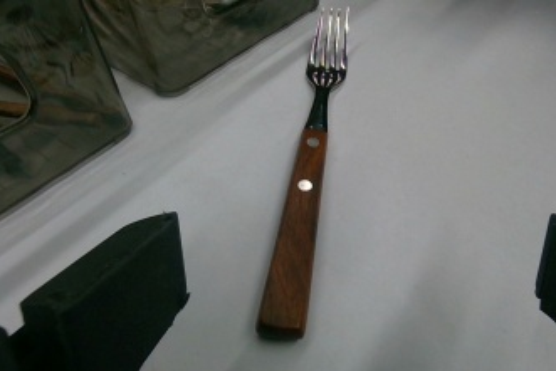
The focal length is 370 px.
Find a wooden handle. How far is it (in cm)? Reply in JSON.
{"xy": [286, 292], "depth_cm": 12.8}
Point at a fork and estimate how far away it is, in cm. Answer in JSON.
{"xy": [281, 323], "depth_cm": 12.1}
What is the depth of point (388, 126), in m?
0.199
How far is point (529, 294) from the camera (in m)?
0.145
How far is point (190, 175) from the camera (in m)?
0.167
